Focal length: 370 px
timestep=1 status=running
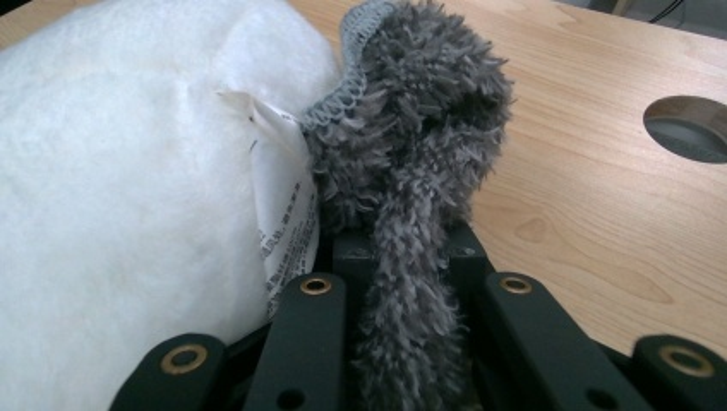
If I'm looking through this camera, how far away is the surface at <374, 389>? 2.8 inches
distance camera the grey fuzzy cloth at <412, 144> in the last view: 3.3 inches
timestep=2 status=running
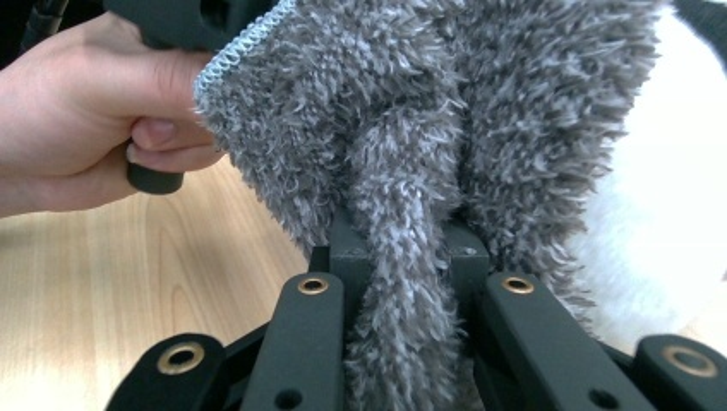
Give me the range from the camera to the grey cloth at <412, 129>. 3.3 inches
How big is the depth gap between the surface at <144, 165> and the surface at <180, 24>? 2.4 inches
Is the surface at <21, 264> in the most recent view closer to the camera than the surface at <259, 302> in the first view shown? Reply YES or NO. NO
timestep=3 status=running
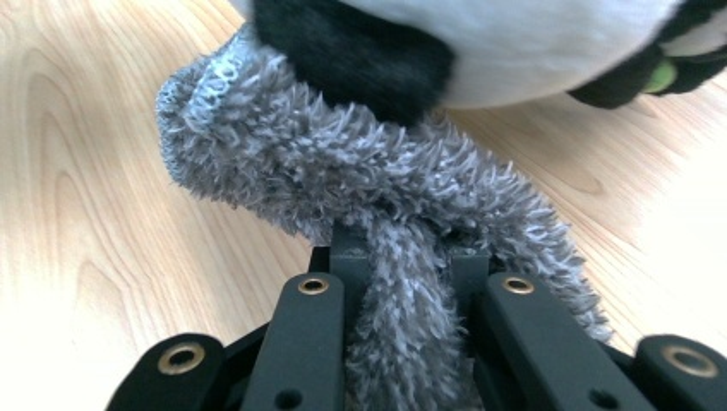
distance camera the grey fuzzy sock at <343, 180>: 3.2 inches
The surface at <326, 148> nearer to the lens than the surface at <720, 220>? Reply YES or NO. YES
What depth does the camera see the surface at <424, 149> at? 3.2 inches
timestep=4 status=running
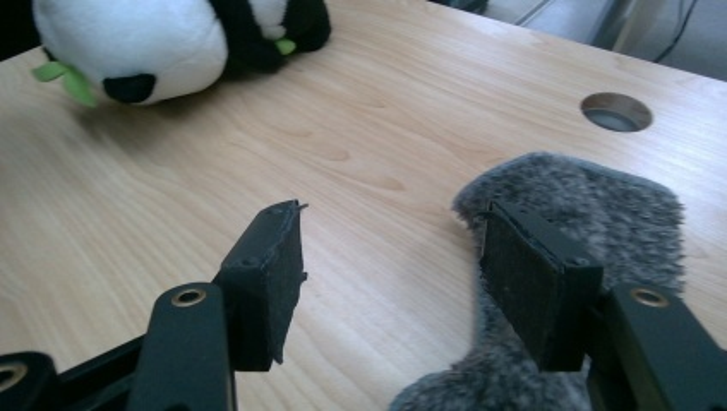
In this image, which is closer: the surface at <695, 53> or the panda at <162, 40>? The panda at <162, 40>
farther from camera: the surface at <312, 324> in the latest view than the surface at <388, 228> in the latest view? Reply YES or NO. NO
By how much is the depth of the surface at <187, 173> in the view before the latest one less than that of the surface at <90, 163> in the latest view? 8.0 inches
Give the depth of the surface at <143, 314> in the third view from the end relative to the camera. 8.4 inches
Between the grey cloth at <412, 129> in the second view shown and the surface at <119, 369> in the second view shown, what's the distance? 8.0 inches
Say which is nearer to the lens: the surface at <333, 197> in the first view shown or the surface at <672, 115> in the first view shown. The surface at <333, 197> in the first view shown
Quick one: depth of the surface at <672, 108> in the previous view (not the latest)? 8.0 inches
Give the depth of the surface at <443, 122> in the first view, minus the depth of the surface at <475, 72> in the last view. -9.7 inches
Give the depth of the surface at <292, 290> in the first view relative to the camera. 2.8 inches
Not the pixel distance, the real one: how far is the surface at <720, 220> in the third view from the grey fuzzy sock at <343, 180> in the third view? 7.5 inches
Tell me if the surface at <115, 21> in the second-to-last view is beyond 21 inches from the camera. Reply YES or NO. NO
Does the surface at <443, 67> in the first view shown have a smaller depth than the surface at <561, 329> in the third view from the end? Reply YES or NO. NO
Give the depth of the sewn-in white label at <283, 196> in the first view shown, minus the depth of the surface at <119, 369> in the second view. -4.6 inches
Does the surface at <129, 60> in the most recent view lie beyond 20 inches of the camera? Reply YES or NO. NO
